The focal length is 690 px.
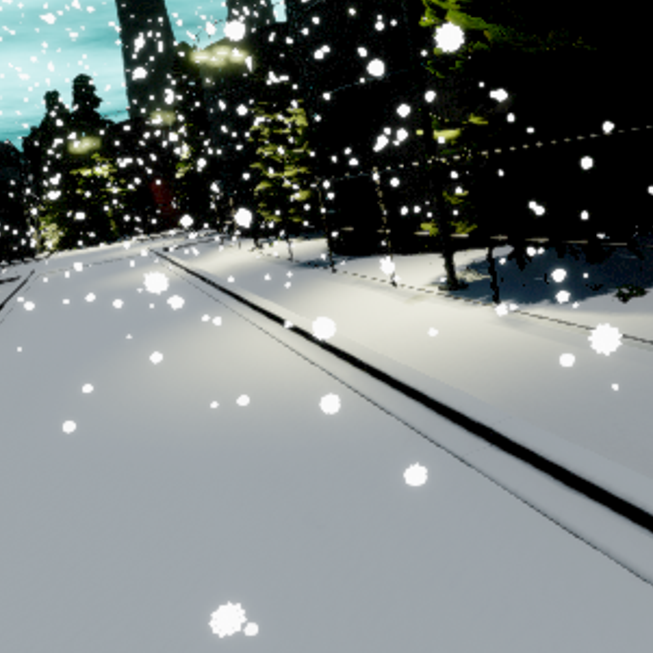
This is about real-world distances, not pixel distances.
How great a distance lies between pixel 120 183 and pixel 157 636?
73.7 meters

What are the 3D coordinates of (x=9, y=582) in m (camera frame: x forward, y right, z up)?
(7.38, -2.88, -2.33)

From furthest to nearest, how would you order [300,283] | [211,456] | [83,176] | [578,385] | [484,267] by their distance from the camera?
1. [83,176]
2. [300,283]
3. [484,267]
4. [211,456]
5. [578,385]

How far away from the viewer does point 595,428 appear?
7.74 meters

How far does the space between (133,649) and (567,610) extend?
10.6 ft

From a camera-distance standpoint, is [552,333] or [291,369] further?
[291,369]

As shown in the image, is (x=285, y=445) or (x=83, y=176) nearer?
(x=285, y=445)

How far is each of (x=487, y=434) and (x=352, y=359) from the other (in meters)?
4.34

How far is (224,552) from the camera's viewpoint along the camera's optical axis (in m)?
6.92

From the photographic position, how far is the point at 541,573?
5371 millimetres

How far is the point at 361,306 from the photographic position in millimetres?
17062

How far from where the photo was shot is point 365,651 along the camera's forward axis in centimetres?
506

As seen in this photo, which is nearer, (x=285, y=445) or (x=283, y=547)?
(x=283, y=547)

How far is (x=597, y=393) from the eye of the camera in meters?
8.35

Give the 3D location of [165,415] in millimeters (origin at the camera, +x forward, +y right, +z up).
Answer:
(11584, -2396, -1306)

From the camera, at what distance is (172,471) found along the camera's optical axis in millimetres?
9176

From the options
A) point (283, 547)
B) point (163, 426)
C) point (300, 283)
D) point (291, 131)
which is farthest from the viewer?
point (291, 131)

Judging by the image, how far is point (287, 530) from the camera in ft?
23.0

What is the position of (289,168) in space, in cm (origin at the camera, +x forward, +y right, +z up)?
(3830, -184, 889)

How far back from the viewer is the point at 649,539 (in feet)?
17.3

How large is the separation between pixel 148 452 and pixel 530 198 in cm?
967

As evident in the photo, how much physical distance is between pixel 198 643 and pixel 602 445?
442cm

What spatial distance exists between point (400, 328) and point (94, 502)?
676 cm
